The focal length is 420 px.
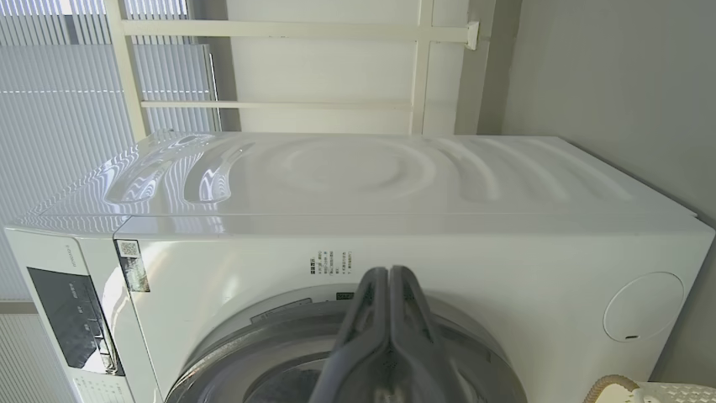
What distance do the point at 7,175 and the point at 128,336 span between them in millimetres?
919

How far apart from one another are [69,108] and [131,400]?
0.826 m

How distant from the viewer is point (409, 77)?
1.052 metres

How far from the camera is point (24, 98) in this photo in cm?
99.0

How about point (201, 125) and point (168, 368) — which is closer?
point (168, 368)

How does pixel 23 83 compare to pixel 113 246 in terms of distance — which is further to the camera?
pixel 23 83

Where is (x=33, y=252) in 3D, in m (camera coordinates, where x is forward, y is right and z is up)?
(0.399, -0.312, -0.049)

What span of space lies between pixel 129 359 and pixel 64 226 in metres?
0.155

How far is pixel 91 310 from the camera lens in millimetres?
418

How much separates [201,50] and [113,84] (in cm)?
22.5

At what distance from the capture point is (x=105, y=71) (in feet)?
3.224

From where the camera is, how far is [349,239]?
0.384 metres

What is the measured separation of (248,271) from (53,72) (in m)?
0.919

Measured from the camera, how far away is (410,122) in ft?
3.561

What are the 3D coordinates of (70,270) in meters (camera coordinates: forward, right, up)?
(0.403, -0.278, -0.067)

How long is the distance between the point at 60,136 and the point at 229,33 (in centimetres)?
50.1

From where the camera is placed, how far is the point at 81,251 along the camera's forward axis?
1.289ft

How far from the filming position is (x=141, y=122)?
943mm

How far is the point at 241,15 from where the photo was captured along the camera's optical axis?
3.215 feet

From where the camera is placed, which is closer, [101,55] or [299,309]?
[299,309]

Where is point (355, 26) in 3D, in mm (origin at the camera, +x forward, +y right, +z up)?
(996, -4, 419)
